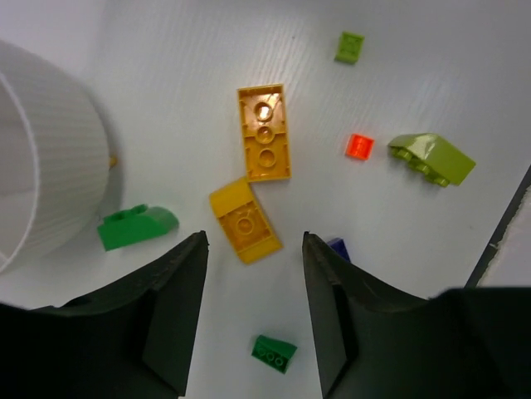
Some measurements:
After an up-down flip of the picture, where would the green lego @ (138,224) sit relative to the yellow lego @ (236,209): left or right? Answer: Left.
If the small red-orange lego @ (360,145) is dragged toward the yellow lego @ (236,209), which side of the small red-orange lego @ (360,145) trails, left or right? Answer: Right.
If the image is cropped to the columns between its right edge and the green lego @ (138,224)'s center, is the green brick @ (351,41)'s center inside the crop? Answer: Yes.
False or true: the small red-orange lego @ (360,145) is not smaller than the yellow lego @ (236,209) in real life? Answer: False.
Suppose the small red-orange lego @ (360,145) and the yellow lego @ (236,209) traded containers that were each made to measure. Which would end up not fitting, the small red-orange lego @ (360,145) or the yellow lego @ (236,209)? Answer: The yellow lego.
